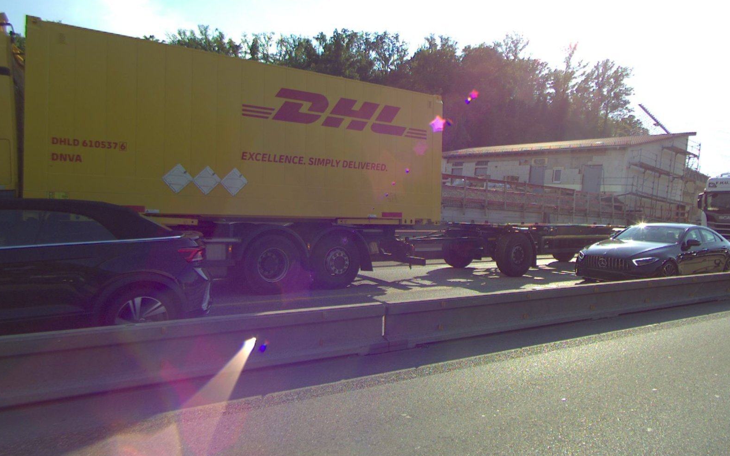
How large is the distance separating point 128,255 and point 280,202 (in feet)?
12.1

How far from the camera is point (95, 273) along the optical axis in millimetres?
4508

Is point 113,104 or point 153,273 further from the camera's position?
point 113,104

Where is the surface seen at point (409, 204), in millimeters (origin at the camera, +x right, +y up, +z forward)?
(930, 474, 9669)

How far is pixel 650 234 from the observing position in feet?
38.7

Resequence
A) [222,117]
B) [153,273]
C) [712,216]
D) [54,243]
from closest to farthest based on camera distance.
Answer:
1. [54,243]
2. [153,273]
3. [222,117]
4. [712,216]

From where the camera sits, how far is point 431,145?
992 centimetres

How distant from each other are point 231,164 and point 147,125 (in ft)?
4.55

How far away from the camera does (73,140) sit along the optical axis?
6552 mm

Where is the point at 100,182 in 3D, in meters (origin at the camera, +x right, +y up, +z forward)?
(-3.91, 0.65, 6.73)

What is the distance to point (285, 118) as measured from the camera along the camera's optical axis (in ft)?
26.8

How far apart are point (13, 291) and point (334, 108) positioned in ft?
19.5

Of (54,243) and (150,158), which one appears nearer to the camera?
(54,243)

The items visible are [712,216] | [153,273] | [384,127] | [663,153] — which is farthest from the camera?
[663,153]

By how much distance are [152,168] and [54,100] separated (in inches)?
60.4

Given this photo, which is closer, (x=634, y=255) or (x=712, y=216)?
(x=634, y=255)

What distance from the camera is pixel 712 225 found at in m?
21.2

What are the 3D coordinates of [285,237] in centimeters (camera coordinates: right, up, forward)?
(-145, -17, 828)

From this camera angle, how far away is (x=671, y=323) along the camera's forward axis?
6559 mm

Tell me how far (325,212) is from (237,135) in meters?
2.09

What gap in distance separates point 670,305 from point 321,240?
6195mm

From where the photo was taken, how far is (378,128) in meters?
9.21

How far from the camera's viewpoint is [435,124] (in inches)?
391
